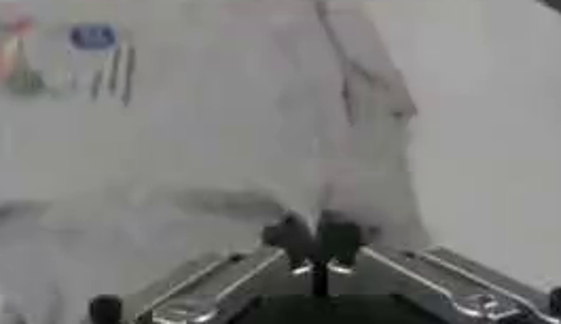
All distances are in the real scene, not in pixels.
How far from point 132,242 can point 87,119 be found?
11.9 cm

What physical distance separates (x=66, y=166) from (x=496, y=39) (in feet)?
1.176

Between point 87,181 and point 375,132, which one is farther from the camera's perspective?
point 375,132

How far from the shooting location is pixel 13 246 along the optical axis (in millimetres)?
274

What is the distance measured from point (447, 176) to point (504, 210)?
1.41 inches

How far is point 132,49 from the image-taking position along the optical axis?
1.528 feet

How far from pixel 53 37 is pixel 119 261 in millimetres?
260

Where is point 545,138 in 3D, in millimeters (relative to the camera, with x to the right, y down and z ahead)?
(150, -13, 389)

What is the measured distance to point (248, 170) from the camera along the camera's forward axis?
33.8 centimetres

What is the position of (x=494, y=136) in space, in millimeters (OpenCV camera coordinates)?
(121, -15, 389)

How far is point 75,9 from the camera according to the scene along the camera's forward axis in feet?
1.758

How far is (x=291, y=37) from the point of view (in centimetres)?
49.8

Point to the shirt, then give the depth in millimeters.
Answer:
(140, 111), 386 millimeters

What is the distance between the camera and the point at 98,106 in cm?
38.8

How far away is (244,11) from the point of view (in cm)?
54.9

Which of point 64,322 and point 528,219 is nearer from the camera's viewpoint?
point 64,322

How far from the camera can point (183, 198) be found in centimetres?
31.0

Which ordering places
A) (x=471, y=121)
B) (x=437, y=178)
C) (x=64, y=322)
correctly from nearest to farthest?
(x=64, y=322)
(x=437, y=178)
(x=471, y=121)
